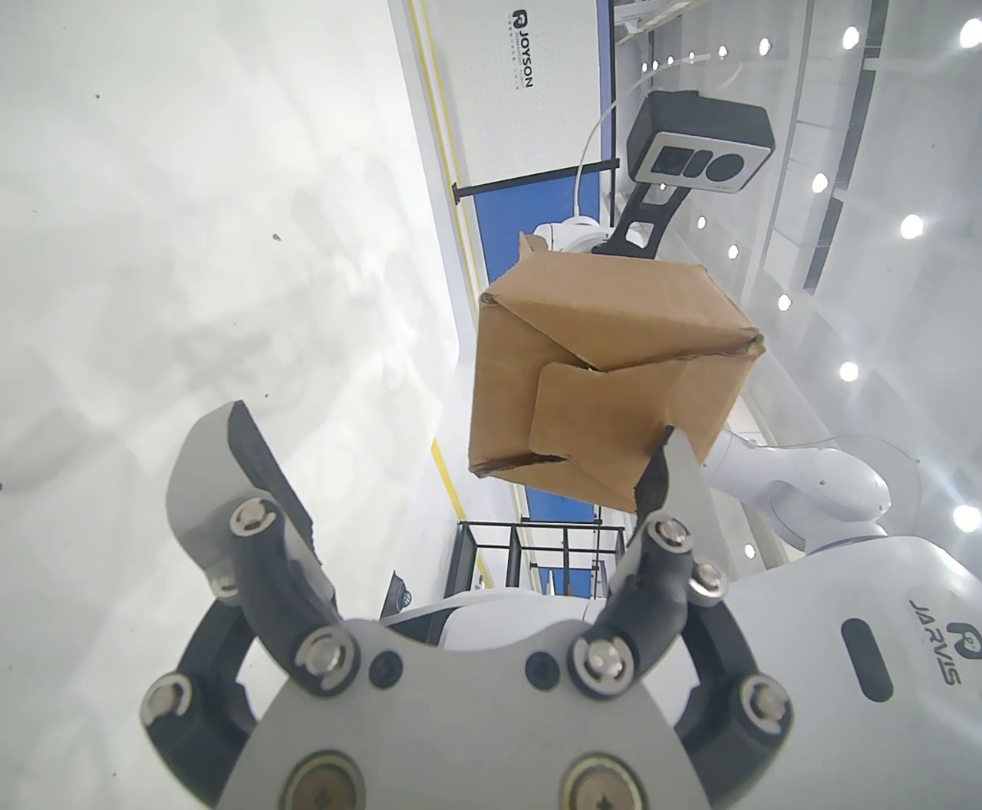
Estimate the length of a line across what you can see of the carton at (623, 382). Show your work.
Real size ~ 8.1 cm
Opposite edges: (476, 360), (736, 400)
Size in the image = sqrt((736 - 476)**2 + (400 - 360)**2) = 263 px
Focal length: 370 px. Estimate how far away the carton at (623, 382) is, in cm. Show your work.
Depth = focal length * real size / size in the image = 370 * 8.1 / 263 = 11.4 cm
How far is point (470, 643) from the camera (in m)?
0.479
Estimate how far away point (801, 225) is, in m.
4.212
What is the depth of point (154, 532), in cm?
15.8
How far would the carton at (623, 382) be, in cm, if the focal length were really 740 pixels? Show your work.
Depth = focal length * real size / size in the image = 740 * 8.1 / 263 = 22.8 cm
